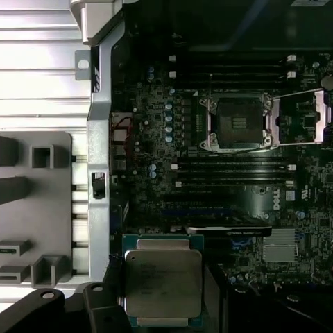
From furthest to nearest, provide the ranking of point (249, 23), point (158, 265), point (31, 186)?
point (31, 186) → point (249, 23) → point (158, 265)

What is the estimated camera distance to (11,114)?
363 mm

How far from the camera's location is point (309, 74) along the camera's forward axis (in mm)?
369

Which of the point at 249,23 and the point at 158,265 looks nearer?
the point at 158,265

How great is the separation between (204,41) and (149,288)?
0.955 feet

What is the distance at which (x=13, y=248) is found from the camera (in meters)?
0.336

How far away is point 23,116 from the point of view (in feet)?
1.196

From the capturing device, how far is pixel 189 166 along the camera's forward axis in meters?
0.358

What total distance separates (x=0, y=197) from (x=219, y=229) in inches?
9.65

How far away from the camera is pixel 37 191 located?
0.361 metres

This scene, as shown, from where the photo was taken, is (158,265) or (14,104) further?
(14,104)

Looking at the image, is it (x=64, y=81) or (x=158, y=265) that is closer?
(x=158, y=265)

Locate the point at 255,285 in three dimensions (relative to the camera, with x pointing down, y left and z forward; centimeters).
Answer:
(15.9, -11.7, 36.9)

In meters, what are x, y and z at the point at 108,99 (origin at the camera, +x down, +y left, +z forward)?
(-0.054, 0.047, 0.219)

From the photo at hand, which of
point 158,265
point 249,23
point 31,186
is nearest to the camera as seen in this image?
point 158,265

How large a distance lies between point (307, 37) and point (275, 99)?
0.074 metres

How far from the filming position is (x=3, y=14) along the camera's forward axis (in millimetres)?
360

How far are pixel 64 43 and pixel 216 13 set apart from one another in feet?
0.694

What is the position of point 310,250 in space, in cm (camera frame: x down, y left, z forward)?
(11.2, -19.0, 37.3)

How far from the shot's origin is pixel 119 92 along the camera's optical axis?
35.2 cm

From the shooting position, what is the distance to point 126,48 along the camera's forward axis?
0.864 feet

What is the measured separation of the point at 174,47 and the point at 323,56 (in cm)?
19.6

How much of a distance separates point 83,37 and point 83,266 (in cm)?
29.3
